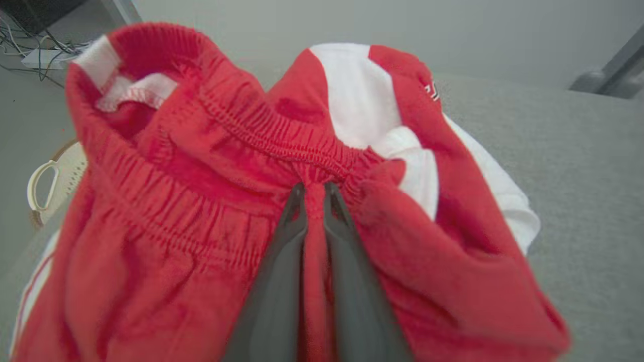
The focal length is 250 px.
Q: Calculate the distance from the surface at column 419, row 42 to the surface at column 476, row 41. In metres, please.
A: 0.099
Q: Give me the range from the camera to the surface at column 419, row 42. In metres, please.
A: 0.473
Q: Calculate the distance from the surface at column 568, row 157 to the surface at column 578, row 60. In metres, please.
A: 0.463
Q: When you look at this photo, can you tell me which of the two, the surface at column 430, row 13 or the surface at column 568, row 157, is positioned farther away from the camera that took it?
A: surface at column 430, row 13
